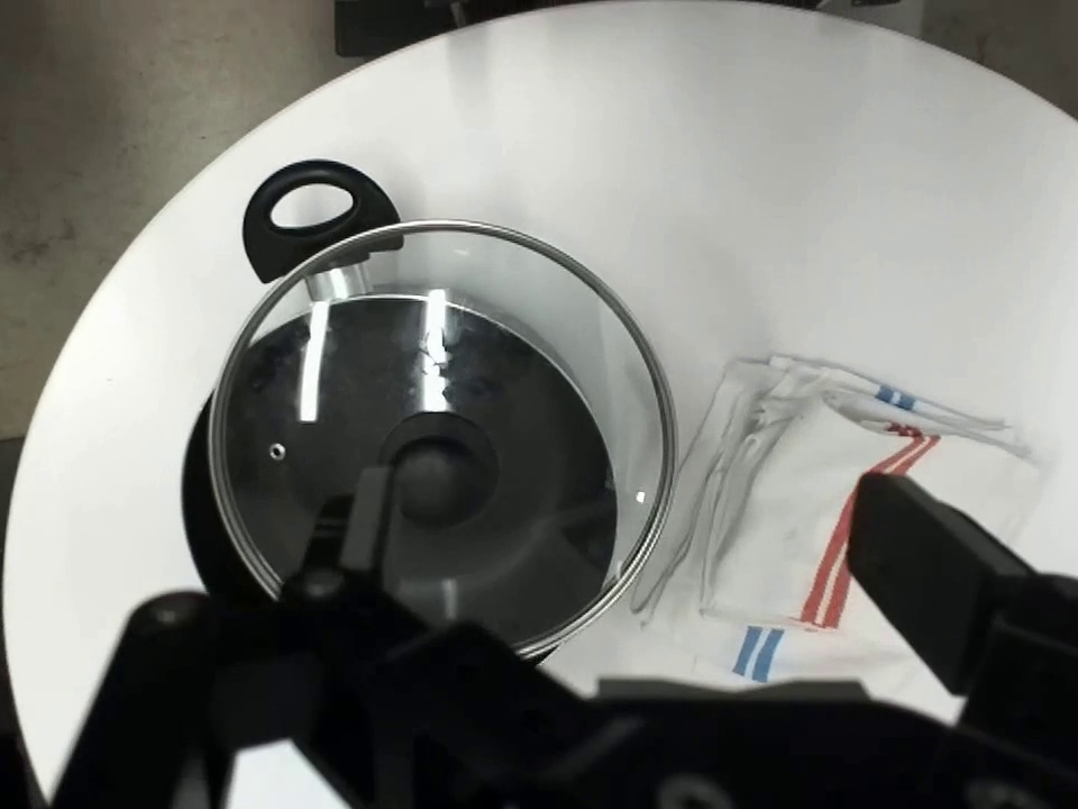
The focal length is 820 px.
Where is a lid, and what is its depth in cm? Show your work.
Position in the image: (444, 357)
Edges: (223, 371), (671, 478)
Apparent size = √((671 − 223)² + (478 − 371)²) = 461 px
True size ≈ 24.6 cm
Depth = focal length × true size ÷ apparent size = 820 × 24.6 ÷ 461 = 43.8 cm
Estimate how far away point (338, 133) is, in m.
0.513
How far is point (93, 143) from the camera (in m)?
1.247
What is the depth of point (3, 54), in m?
1.229
